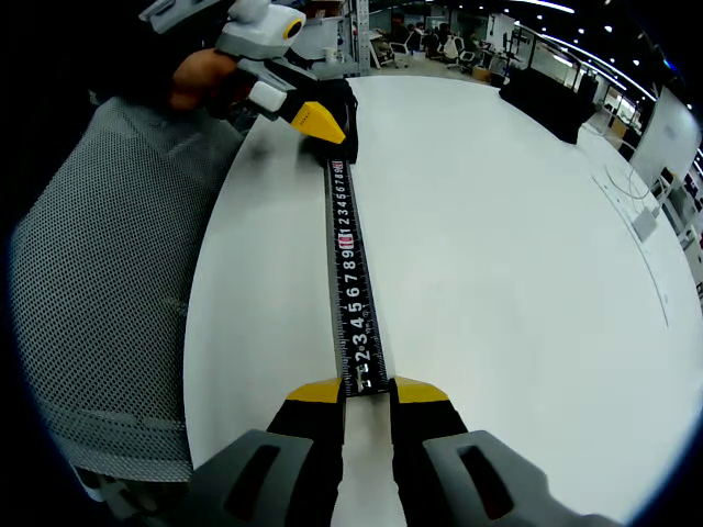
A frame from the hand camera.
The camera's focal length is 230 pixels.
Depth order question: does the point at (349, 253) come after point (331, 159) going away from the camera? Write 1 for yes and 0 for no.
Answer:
0
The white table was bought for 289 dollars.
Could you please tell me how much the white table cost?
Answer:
289 dollars
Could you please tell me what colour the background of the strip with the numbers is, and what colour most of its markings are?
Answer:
Black with white markings
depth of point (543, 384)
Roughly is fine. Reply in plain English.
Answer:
Looks like 4 inches.
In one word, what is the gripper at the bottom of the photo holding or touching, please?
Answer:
Tape
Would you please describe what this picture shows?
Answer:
A gripper with yellow-tipped fingers is at one end of a measuring tape stretched across a white table, with another yellow-tipped device at the far end and an office-like room behind.
